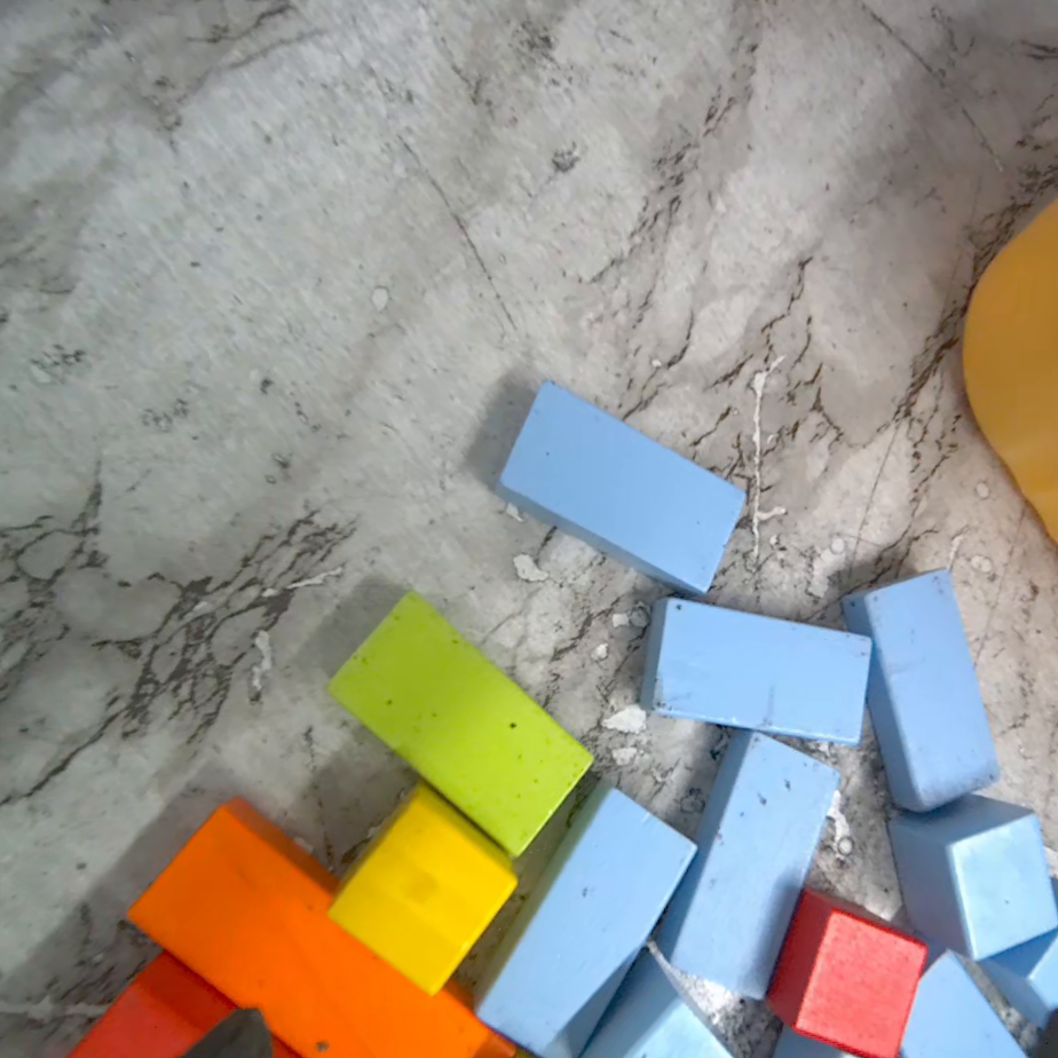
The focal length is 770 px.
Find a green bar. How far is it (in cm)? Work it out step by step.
Location: (419, 686)
Edge pixels: (367, 638), (557, 808)
Span in the image = √((557 − 367)² + (808 − 638)²) = 255 px
Physical span ≈ 5.8 cm
Distance = focal length × physical span / span in the image = 770 × 5.8 / 255 = 17.5 cm
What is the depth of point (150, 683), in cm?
17.7
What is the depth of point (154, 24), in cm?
18.2
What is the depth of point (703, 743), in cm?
21.1
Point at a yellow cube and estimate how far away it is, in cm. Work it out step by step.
Location: (419, 900)
Edge pixels: (370, 846), (484, 931)
Span in the image = √((484 − 370)² + (931 − 846)²) = 142 px
Physical span ≈ 3.0 cm
Distance = focal length × physical span / span in the image = 770 × 3.0 / 142 = 16.3 cm
